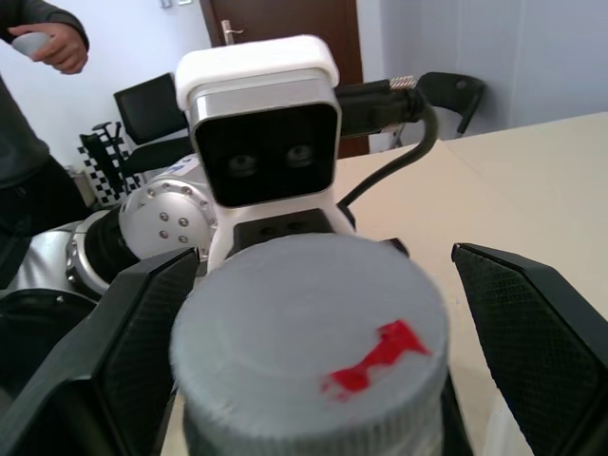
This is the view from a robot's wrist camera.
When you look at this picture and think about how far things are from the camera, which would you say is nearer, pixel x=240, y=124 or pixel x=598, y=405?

Pretty sure it's pixel x=598, y=405.

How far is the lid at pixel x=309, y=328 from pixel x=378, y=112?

approx 87 millimetres

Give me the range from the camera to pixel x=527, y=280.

It's about 71 millimetres away.

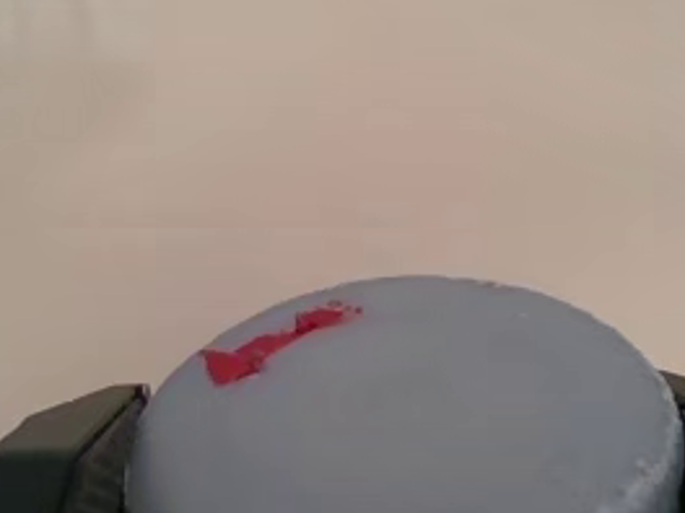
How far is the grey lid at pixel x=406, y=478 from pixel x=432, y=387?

approx 13 millimetres

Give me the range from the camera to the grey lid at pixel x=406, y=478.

It's about 81 millimetres away.

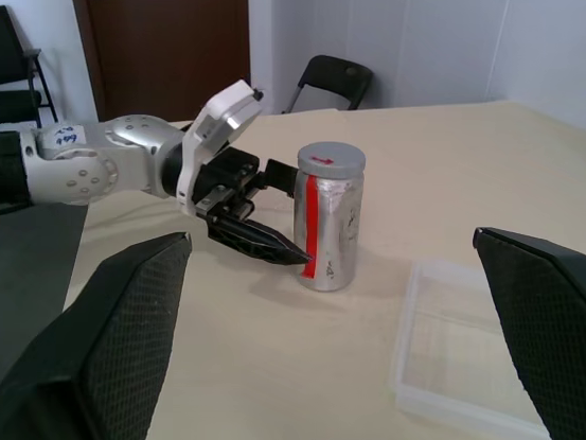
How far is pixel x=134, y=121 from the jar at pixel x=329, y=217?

approx 178 millimetres

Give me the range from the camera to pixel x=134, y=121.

It's about 339 millimetres away.

